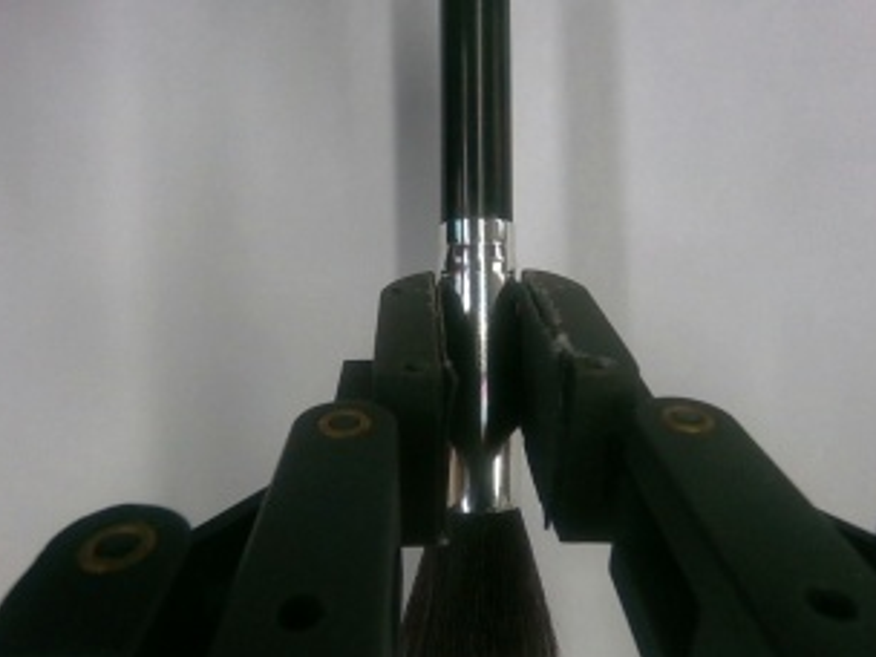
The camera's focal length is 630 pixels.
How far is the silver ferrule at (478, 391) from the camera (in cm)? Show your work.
True span ~ 4.4 cm
Edges: (478, 220), (478, 511)
Apparent span = 511 - 220 = 291 px
Distance = focal length * true span / apparent span = 630 * 4.4 / 291 = 9.5 cm
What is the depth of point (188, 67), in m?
0.160
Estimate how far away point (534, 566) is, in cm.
9.5
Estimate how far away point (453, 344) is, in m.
0.097
